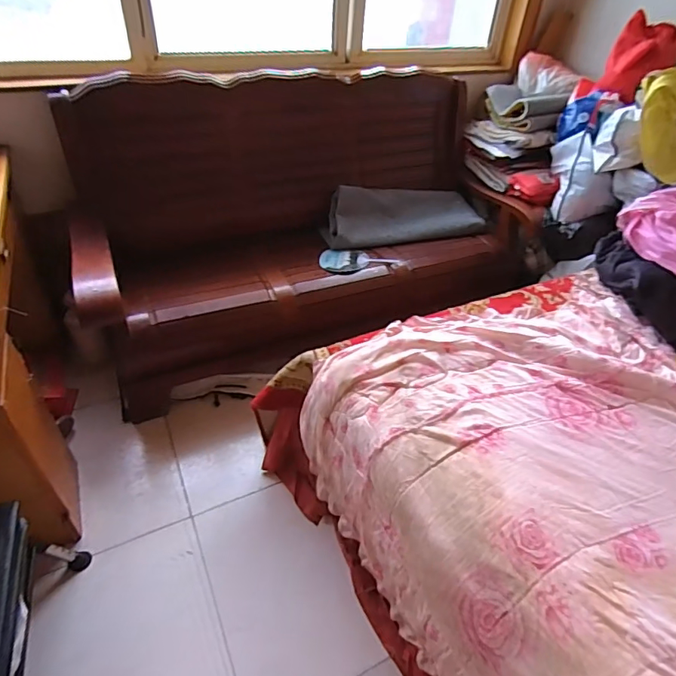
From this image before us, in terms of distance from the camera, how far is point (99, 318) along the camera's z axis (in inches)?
50.45

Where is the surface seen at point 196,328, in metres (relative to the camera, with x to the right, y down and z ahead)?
(-0.455, -0.031, 1.539)

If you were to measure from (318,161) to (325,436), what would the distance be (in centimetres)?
109.0

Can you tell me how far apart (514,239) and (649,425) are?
38.40 inches

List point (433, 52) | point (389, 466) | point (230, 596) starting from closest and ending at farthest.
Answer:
1. point (389, 466)
2. point (230, 596)
3. point (433, 52)

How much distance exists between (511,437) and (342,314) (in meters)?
0.73

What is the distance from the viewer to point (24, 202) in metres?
1.49

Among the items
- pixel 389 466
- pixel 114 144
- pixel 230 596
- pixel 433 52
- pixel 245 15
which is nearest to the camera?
pixel 389 466

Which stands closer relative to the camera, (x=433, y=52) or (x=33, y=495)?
(x=33, y=495)

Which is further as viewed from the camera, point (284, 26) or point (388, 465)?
point (284, 26)

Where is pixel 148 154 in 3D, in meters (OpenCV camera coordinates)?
(-0.587, -0.570, 1.476)

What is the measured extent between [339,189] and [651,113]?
41.79 inches

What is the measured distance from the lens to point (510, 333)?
130.8 centimetres

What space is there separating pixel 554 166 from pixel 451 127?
44.7 cm

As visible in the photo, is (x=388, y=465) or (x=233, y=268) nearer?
(x=388, y=465)

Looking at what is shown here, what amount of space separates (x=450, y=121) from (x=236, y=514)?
1708 mm

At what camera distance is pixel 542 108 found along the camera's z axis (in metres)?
1.78

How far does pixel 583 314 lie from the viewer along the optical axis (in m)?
1.40

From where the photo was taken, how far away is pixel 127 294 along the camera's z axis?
151.7 cm

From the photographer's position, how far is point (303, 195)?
70.18 inches

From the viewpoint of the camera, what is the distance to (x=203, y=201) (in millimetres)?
1586

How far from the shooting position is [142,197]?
1486mm

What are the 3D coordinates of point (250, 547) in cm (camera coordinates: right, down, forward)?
(-24.3, 58.5, 133.7)
